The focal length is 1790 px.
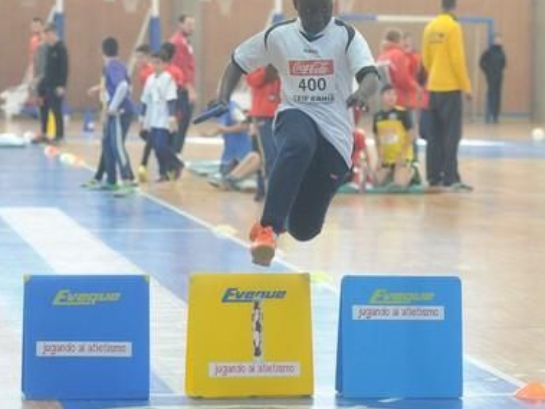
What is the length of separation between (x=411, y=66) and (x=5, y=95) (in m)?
16.2

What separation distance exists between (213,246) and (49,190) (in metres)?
6.16

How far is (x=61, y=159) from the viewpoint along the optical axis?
27.2 meters

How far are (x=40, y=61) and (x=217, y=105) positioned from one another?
820 inches

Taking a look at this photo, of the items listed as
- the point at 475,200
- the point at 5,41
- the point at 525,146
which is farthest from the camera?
the point at 5,41

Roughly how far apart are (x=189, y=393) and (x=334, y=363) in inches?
53.6

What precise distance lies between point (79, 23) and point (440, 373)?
33789 millimetres

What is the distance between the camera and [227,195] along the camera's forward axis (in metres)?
21.7

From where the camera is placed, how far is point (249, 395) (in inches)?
362

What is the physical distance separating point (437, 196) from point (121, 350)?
13.4m

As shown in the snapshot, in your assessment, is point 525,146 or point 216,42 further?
point 216,42

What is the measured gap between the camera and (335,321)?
11.8 m

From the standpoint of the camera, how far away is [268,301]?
9.26 meters

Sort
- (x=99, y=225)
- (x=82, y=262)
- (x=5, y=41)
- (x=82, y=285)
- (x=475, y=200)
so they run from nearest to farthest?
1. (x=82, y=285)
2. (x=82, y=262)
3. (x=99, y=225)
4. (x=475, y=200)
5. (x=5, y=41)

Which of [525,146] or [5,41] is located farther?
[5,41]

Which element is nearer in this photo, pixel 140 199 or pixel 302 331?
pixel 302 331

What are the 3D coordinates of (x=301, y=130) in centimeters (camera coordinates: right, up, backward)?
(16, 41, -993)

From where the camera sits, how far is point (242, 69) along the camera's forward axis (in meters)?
10.3

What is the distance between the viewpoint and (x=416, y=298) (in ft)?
30.2

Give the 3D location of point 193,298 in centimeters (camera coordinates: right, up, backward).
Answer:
(-40, -48, -913)

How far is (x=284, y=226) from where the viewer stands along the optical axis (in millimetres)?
10159

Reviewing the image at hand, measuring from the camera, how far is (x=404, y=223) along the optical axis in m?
18.5

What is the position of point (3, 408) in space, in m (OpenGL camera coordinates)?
(-1.32, -1.00, -8.78)
